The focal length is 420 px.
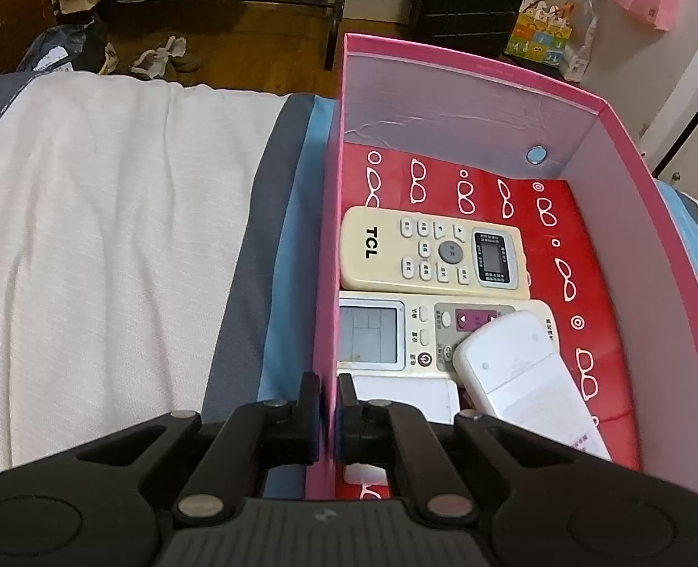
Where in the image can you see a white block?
(403, 397)

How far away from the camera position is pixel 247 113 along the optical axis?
35.1 cm

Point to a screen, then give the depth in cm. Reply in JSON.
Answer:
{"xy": [370, 334], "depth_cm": 23.1}

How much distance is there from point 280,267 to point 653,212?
0.250 m

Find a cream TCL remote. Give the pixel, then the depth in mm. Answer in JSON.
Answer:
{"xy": [431, 254], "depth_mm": 258}

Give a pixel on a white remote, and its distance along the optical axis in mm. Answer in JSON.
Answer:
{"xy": [522, 380], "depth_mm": 208}

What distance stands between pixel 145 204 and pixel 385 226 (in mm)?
171

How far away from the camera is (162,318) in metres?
0.238

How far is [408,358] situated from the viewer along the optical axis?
0.739 ft

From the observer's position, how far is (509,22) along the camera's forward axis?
121.1 cm

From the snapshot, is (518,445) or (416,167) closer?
(518,445)

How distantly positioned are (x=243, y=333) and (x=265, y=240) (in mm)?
69

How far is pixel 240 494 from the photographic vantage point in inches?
2.44

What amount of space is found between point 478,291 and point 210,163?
0.716 ft

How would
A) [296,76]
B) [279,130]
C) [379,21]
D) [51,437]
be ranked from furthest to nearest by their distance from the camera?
[379,21] > [296,76] > [279,130] > [51,437]

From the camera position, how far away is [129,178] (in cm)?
29.2

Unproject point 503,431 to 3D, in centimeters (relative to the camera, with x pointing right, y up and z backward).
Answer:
(3.4, -3.2, -8.4)

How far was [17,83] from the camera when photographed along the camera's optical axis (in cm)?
33.9

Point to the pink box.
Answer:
(326, 251)

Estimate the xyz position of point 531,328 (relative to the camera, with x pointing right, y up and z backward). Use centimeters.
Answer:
(10.3, -2.5, -22.4)

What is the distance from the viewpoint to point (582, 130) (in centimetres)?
28.9

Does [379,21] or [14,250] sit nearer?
[14,250]
